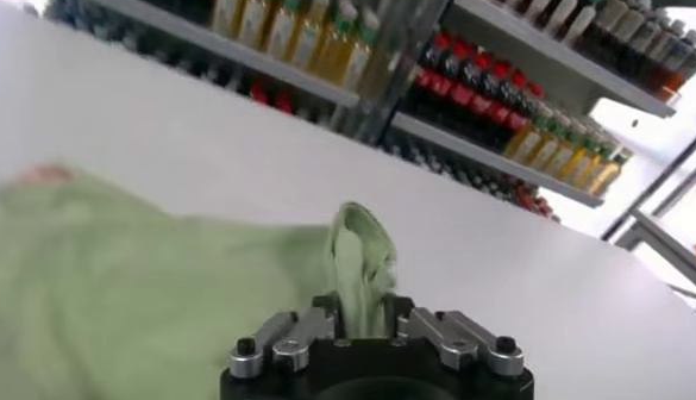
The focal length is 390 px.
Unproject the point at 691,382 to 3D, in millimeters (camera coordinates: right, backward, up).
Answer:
(416, -477, -221)

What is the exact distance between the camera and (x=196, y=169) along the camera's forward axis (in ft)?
1.21

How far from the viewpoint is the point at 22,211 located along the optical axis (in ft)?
0.81

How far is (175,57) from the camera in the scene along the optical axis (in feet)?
3.80

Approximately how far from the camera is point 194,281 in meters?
0.26

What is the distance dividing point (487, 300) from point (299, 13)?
879mm

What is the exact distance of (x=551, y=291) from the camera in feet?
1.66

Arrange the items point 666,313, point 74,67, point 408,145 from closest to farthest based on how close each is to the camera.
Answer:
point 74,67
point 666,313
point 408,145

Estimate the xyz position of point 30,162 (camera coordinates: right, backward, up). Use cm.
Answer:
(-23.4, -28.1, 2.8)

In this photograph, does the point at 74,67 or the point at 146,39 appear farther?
the point at 146,39

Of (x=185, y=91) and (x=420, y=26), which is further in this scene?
(x=420, y=26)

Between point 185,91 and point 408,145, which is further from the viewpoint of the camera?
point 408,145

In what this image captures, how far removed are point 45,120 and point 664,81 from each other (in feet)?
5.21

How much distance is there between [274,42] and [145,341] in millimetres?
954

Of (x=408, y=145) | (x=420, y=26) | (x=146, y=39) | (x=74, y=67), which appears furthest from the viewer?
(x=408, y=145)

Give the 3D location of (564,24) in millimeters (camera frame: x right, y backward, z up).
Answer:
(621, -1142, 502)

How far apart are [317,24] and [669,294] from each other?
95.7cm

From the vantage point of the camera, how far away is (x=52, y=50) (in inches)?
16.66

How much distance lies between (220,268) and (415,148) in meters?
1.19

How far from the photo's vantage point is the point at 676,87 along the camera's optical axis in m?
1.26

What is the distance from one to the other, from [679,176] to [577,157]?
1.39m

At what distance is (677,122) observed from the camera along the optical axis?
1.80 m

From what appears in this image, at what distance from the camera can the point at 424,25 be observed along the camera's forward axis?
37.09 inches
